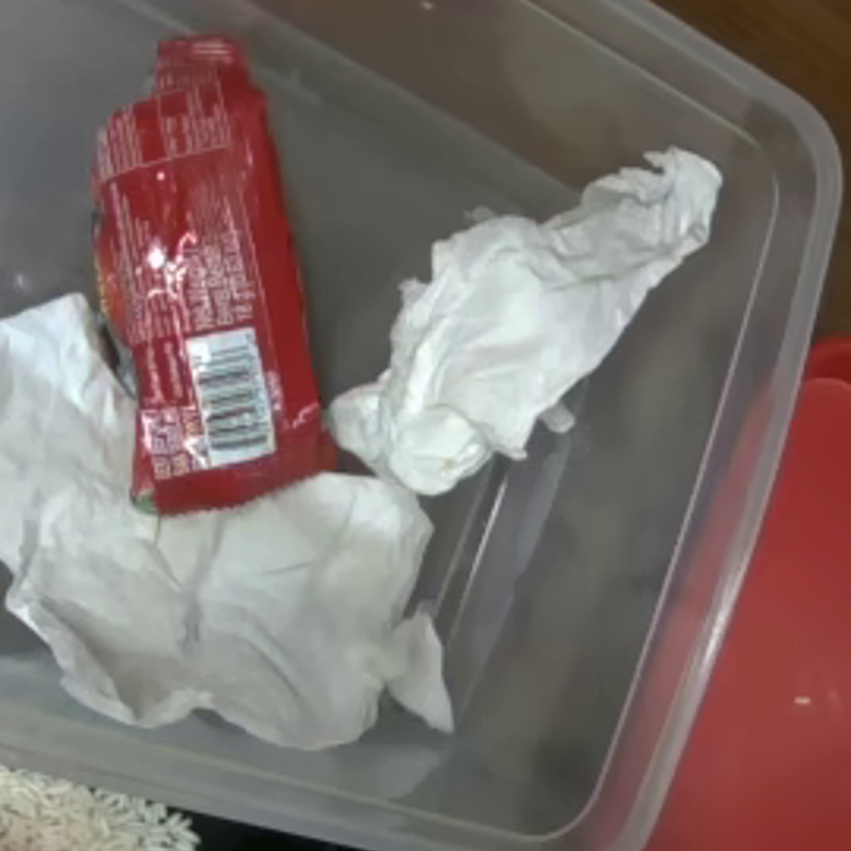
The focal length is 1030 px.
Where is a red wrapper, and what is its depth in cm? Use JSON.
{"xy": [193, 256], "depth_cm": 24.9}
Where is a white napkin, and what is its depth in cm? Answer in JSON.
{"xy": [222, 609], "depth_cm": 26.0}
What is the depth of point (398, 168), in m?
0.305
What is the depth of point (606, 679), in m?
0.245
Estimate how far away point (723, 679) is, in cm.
34.8
